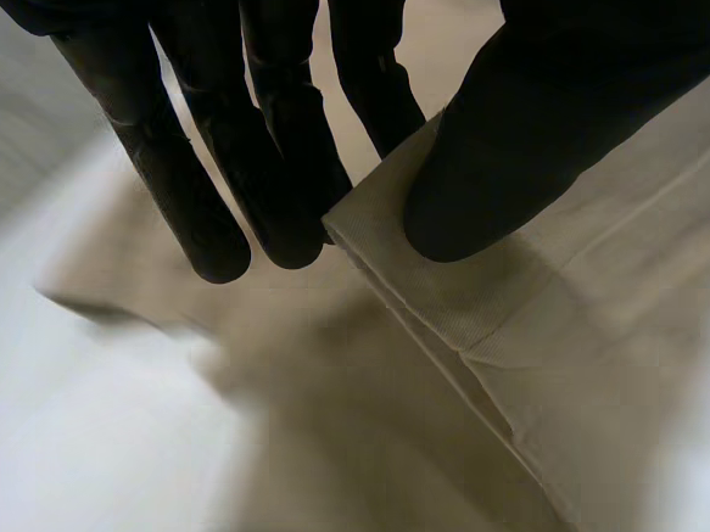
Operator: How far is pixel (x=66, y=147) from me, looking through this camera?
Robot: Roughly 0.681 metres.
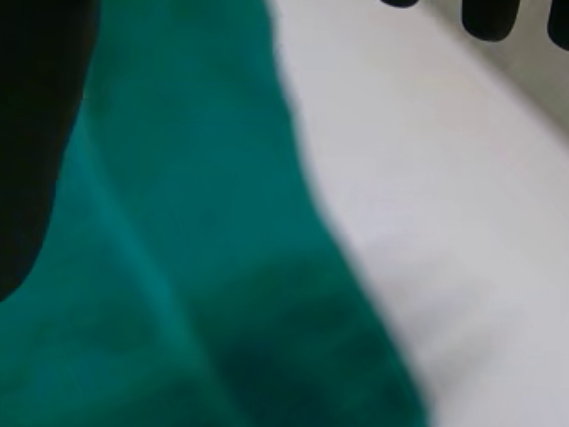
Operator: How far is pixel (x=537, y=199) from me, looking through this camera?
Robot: Roughly 0.493 metres.
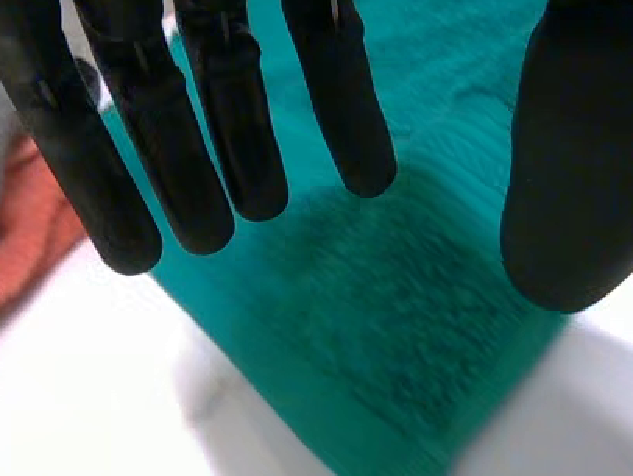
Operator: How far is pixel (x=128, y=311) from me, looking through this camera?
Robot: Roughly 0.268 metres.
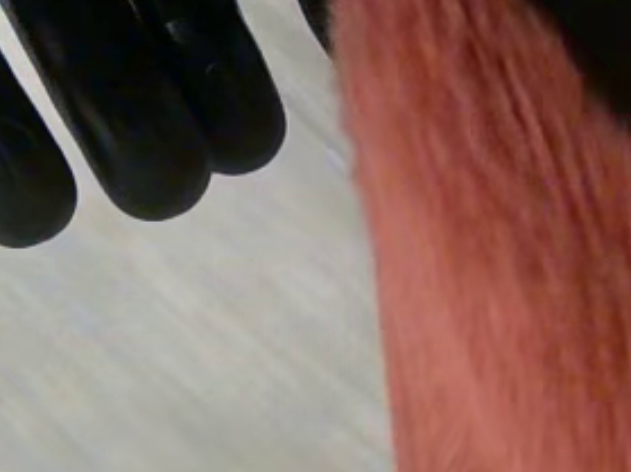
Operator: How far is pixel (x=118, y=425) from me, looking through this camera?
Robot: Roughly 0.465 metres.
